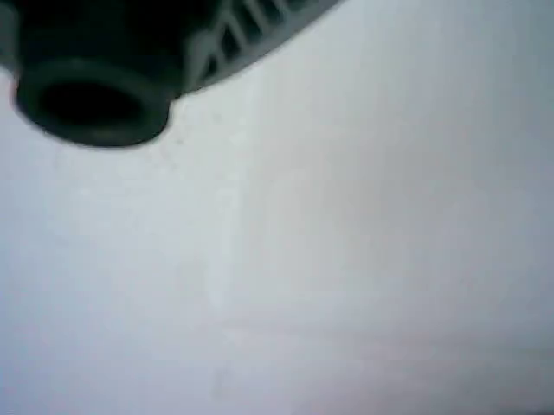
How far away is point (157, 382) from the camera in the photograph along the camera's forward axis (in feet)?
0.927

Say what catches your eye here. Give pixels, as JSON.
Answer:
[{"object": "matte black tubular sleeve", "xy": [91, 104]}]
